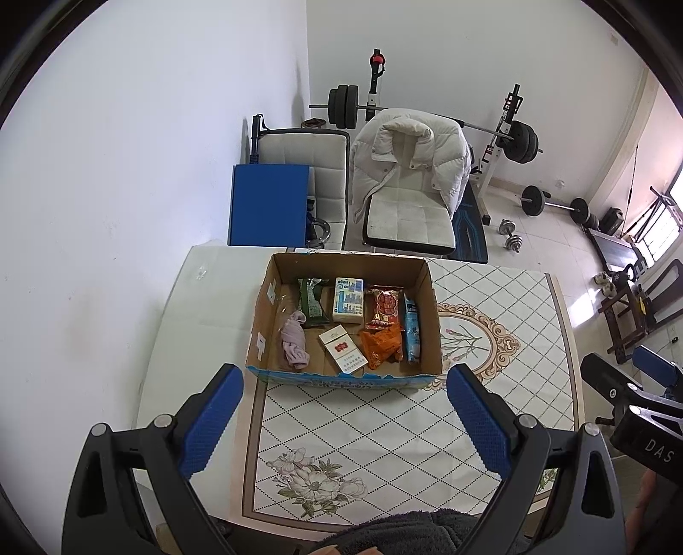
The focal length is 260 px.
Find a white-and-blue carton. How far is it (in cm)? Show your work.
Pixel: (347, 299)
Edge pixels: (347, 322), (350, 278)
Apparent span = √((350 - 347)² + (322 - 278)²) = 44 px
Actual span ≈ 9.8 cm
Depth = focal length × actual span / apparent span = 260 × 9.8 / 44 = 57.9 cm
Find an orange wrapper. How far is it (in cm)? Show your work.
Pixel: (381, 345)
Edge pixels: (362, 351), (401, 337)
Apparent span = √((401 - 362)² + (351 - 337)²) = 41 px
Actual span ≈ 8.0 cm
Depth = focal length × actual span / apparent span = 260 × 8.0 / 41 = 50.7 cm
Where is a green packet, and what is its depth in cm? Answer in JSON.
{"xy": [310, 300], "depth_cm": 53.6}
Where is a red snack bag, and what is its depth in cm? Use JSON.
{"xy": [384, 307], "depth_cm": 55.0}
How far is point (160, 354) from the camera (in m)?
0.512
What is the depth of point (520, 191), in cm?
201.9
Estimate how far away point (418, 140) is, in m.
1.023
